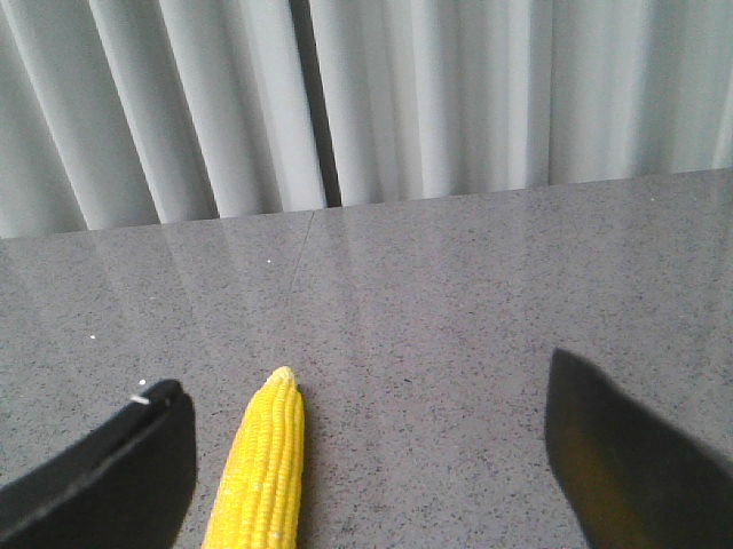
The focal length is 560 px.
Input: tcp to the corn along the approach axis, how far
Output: around 15.4 cm
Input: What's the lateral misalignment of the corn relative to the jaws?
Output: 6.3 cm to the left
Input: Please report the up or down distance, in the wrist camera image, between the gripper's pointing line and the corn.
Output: 16.6 cm down
